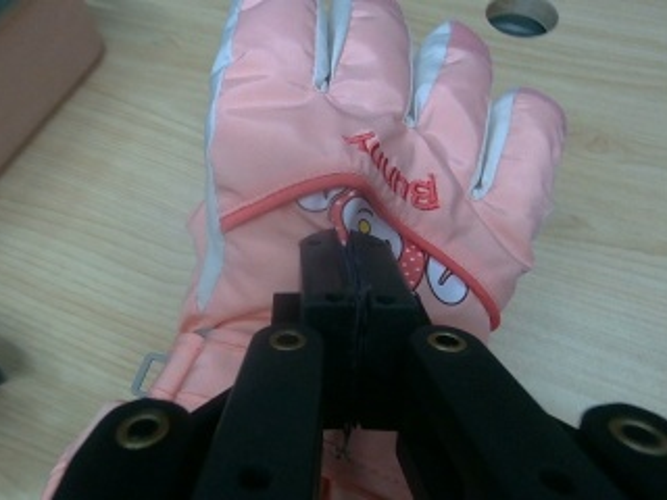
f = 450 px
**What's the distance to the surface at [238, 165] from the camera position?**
I'd estimate 11.4 centimetres.

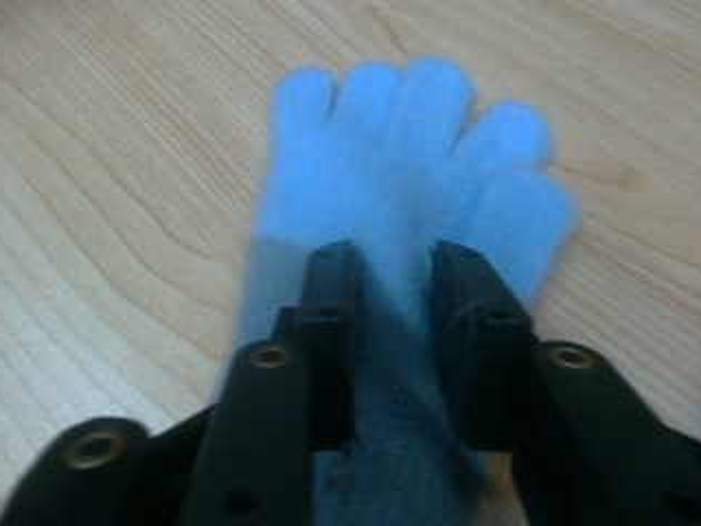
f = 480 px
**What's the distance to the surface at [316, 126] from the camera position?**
I'd estimate 11.6 centimetres.

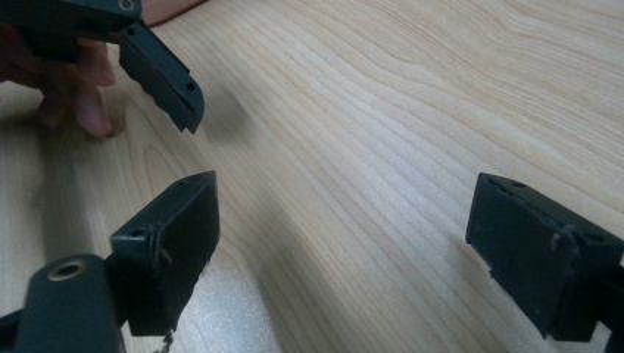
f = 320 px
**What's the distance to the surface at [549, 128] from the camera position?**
I'd estimate 12.4 centimetres.

